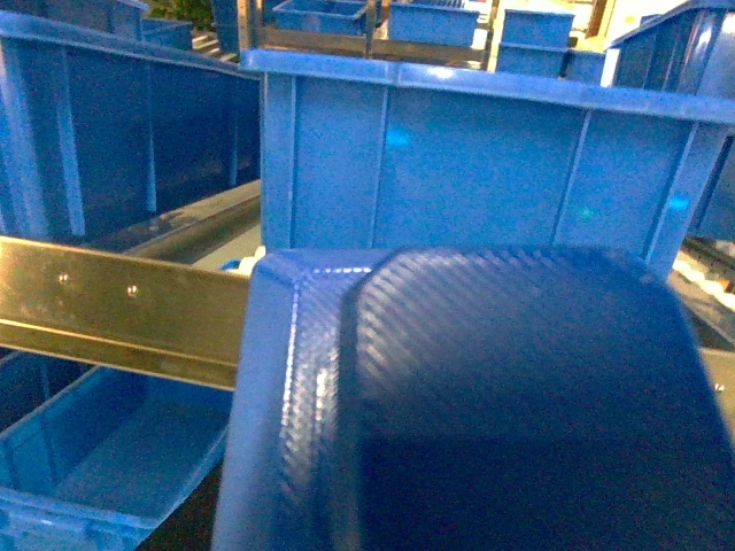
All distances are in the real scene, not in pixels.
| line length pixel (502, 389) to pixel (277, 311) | 36 millimeters |
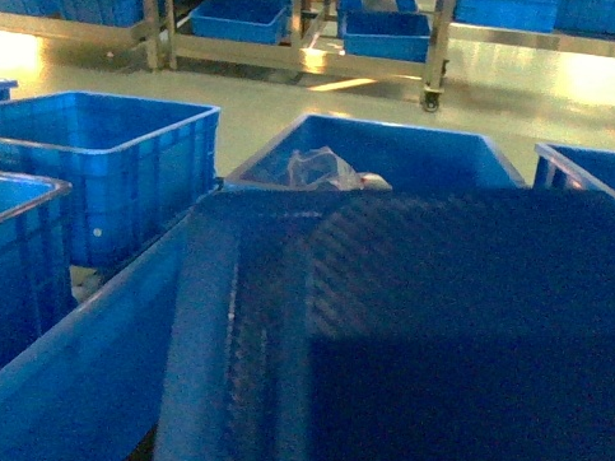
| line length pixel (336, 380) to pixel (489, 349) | 32 millimeters |
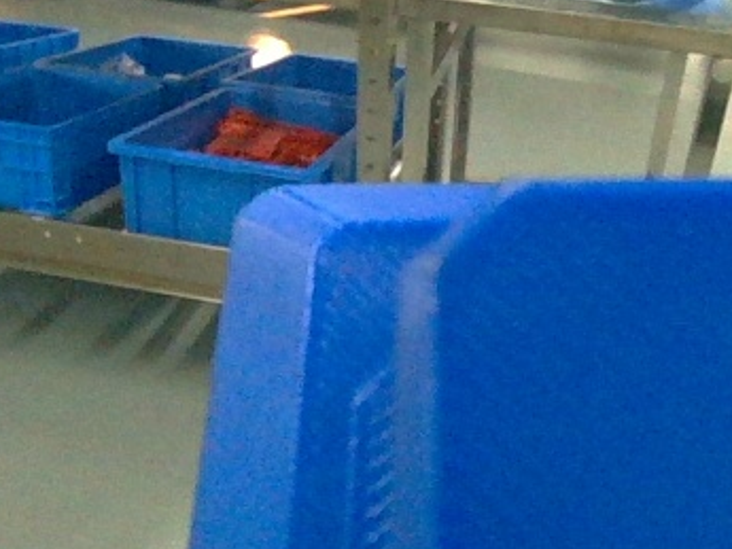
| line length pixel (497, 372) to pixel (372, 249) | 23 millimeters |
